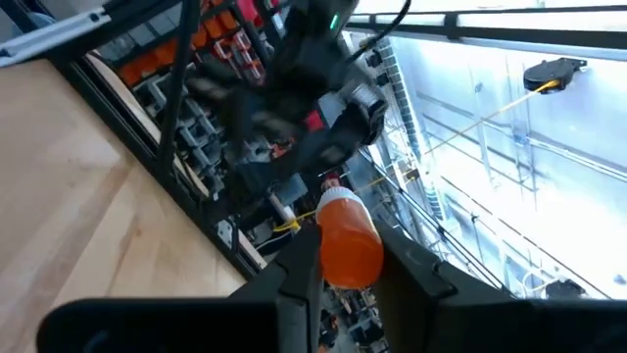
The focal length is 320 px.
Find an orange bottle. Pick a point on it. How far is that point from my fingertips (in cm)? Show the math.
Where the fingertips would meet: at (346, 231), depth ≈ 10.9 cm
Orange bottle: at (351, 248), depth ≈ 8.6 cm
Ahead = object depth - fingertip depth = 8.6 - 10.9 = -2.3 cm
Right of the fingertips ≈ -0.1 cm
Down from the fingertips ≈ 0.1 cm
Total distance = sqrt(ahead^2 + right^2 + down^2) = sqrt((-2.3)^2 + (-0.1)^2 + 0.1^2) = 2.3 cm
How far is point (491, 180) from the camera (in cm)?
380.2
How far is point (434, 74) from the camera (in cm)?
376.4
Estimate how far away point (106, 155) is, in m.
0.465
